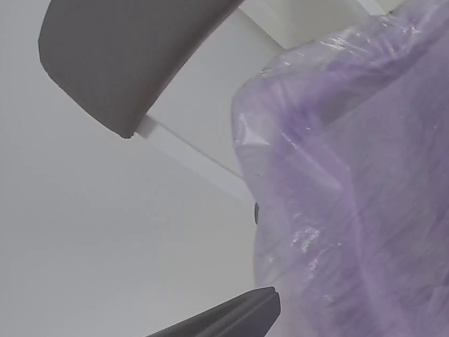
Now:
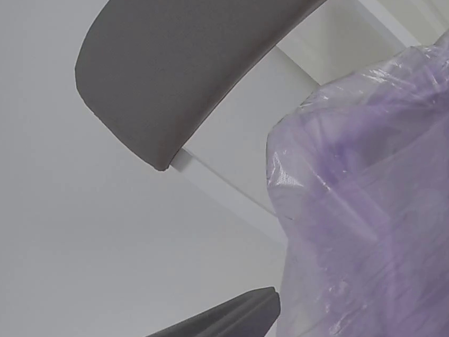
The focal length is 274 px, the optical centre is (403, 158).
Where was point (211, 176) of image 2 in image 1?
[176, 141]
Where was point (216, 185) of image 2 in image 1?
[182, 150]
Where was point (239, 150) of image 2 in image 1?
[201, 115]
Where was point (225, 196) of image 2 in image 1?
[190, 160]
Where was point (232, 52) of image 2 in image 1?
[195, 17]
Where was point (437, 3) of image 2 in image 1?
out of view
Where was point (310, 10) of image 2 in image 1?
out of view
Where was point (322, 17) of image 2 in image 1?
out of view
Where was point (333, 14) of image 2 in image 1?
out of view
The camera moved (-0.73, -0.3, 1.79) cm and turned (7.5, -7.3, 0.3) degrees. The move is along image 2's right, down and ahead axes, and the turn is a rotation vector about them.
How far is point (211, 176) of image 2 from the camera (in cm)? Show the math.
Match in image 1: (176, 141)
Lens distortion: too large to triangulate
Depth ≈ 28.2 cm
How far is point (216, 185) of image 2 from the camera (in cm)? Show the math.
Match in image 1: (182, 150)
Lens distortion: too large to triangulate
Depth ≈ 28.4 cm
